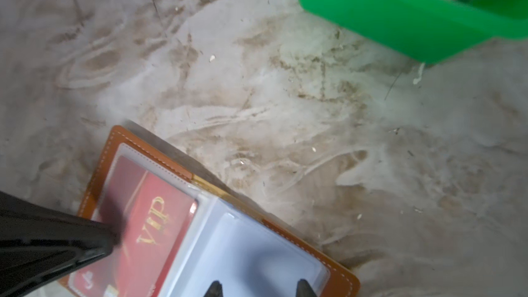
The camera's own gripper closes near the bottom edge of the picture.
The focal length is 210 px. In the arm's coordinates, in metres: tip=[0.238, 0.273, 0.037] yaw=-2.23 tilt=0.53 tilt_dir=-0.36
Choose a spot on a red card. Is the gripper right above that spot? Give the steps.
Red card: pixel (145, 207)
Where the gripper would land: (266, 276)
Gap right in the picture ~ -0.069 m
Gap up in the picture ~ 0.033 m
Picture right, in the arm's axes = (cos(yaw), sin(yaw)) = (cos(-2.23), sin(-2.23)) = (-0.612, -0.790)
Picture up, in the arm's axes = (-sin(yaw), cos(yaw)) = (0.790, -0.612)
Move = gap right * picture right + gap up * picture up = -0.069 * (-0.612, -0.790) + 0.033 * (0.790, -0.612) = (0.068, 0.034) m
Target = tip + move = (0.238, 0.273) + (0.068, 0.034) = (0.306, 0.307) m
Distance to move = sqrt(0.068**2 + 0.034**2) = 0.076 m
Lined up (within 0.02 m)? 0.076 >= 0.02, so no
